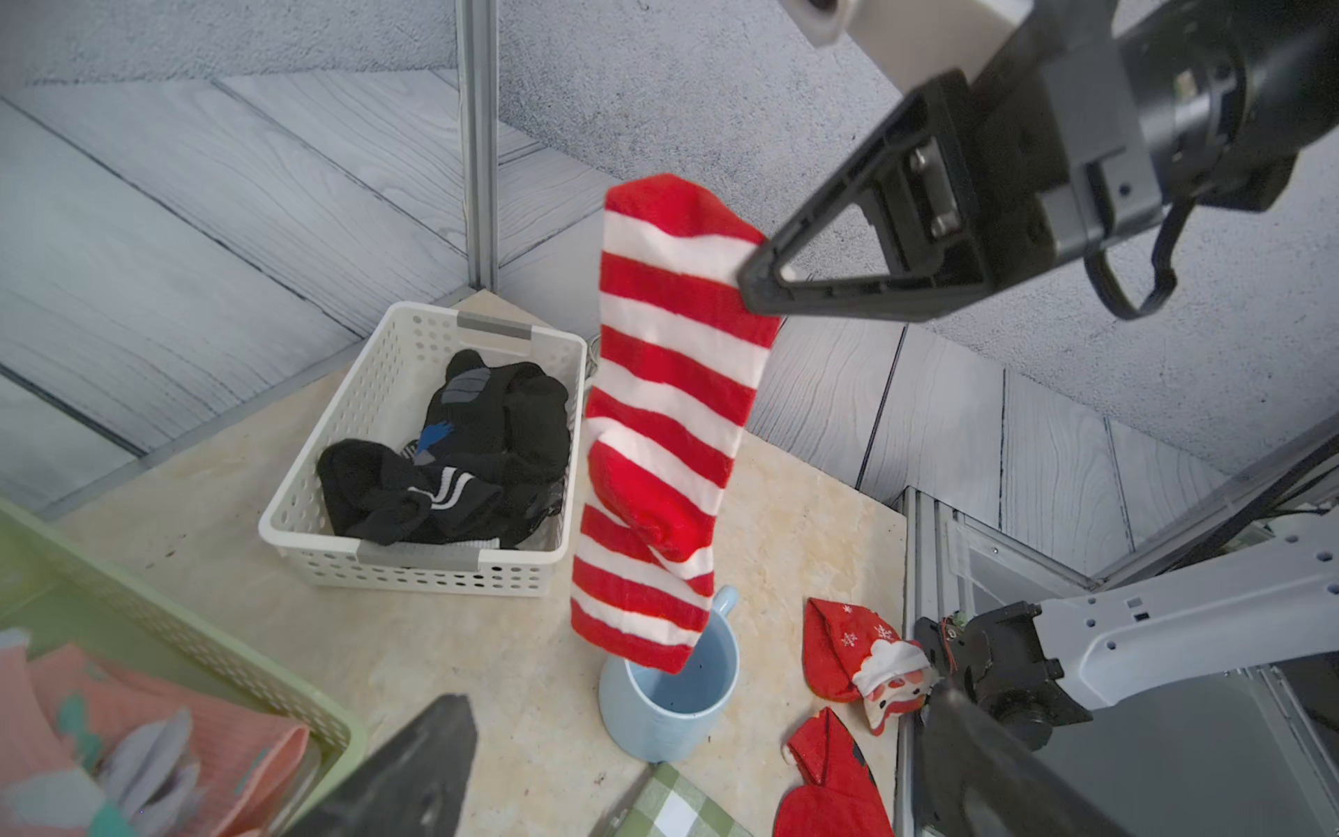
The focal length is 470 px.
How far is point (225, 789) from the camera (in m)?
0.26
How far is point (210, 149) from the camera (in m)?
0.39
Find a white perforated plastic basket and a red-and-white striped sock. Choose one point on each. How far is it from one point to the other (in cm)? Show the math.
White perforated plastic basket: at (379, 405), depth ≈ 48.1 cm
Red-and-white striped sock: at (685, 347), depth ≈ 18.6 cm
Gap in the image plane ≈ 31.6 cm
Depth gap = 48.1 − 18.6 = 29.5 cm
Straight-line distance = √(gap in the image plane² + depth gap²) = √(31.6² + 29.5²) = 43.2 cm
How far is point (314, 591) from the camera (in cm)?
37.3
